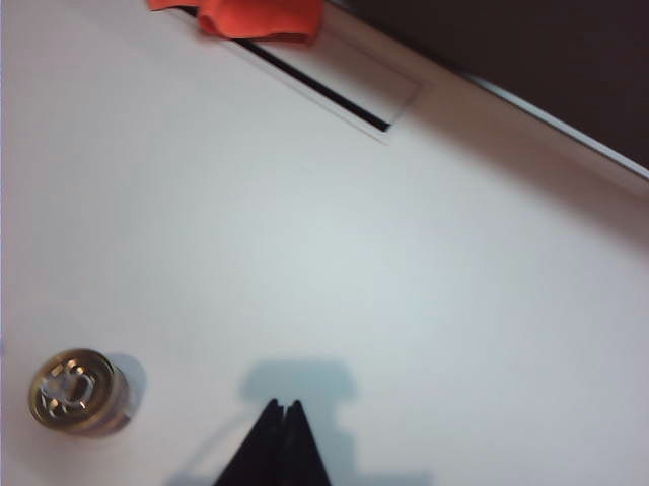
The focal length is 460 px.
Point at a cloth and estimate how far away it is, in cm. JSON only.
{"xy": [235, 19], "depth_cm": 56.6}
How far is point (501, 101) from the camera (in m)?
0.582
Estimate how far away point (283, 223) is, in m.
0.466
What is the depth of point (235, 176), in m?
0.483
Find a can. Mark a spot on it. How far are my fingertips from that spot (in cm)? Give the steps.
Where the fingertips would meet: pixel (287, 420), depth ≈ 9.6 cm
Can: pixel (79, 394), depth ≈ 31.2 cm
Ahead = object depth - fingertip depth = 31.2 - 9.6 = 21.6 cm
Right of the fingertips ≈ -16.0 cm
Down from the fingertips ≈ 6.6 cm
Distance = sqrt(ahead^2 + right^2 + down^2) = sqrt(21.6^2 + (-16.0)^2 + 6.6^2) = 27.7 cm
